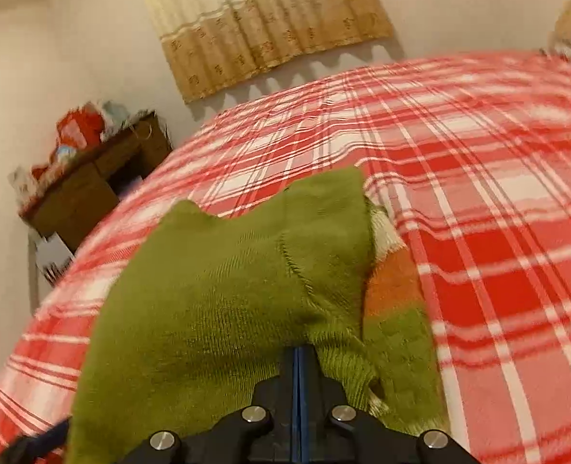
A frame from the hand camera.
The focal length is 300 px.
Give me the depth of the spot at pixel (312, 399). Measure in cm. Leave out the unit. 7.9
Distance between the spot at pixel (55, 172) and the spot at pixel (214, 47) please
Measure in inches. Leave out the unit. 51.4
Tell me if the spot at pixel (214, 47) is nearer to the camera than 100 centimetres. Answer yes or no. no
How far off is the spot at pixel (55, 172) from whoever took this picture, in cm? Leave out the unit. 123.7
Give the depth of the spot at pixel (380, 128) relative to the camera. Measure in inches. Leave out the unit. 14.8
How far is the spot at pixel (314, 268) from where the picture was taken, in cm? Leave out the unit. 12.4
